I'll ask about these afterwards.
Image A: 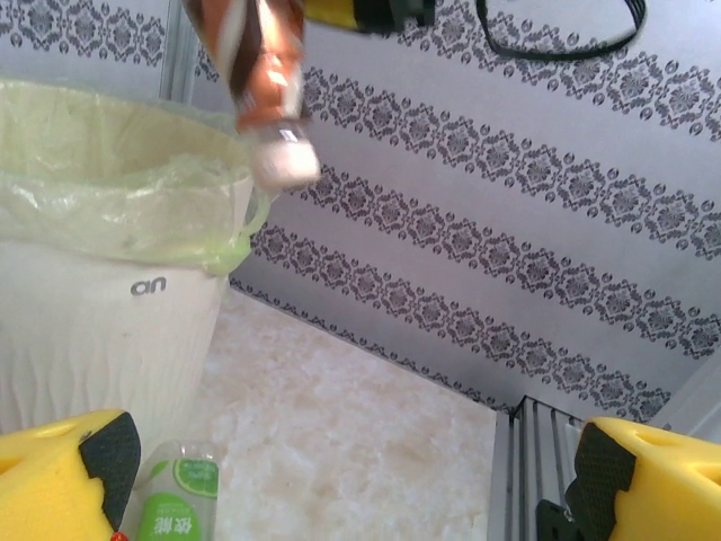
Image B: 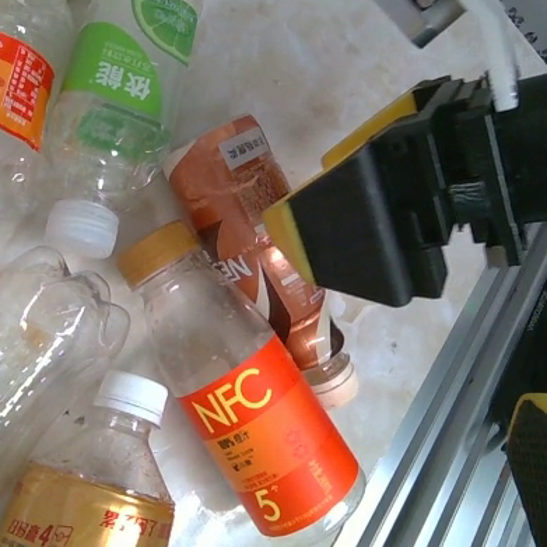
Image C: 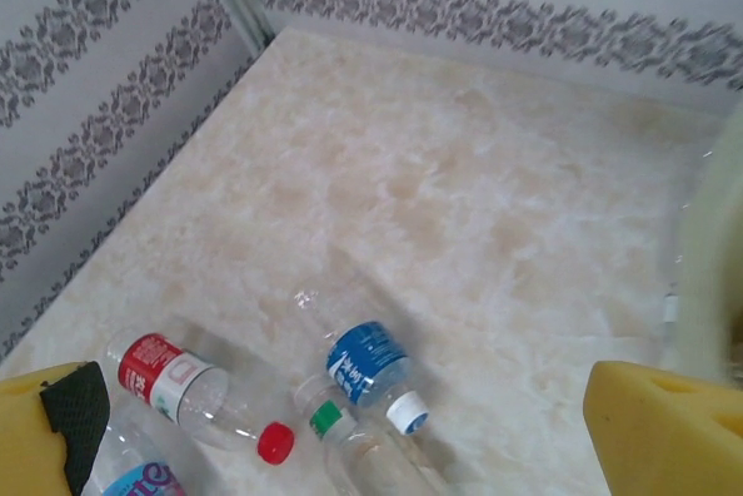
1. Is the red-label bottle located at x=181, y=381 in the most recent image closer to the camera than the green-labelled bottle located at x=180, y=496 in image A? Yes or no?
no
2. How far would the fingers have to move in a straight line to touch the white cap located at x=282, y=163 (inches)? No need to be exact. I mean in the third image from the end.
6 in
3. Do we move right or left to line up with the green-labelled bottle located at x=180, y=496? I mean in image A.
left
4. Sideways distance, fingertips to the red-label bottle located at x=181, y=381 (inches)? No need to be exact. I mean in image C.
left by 6 in
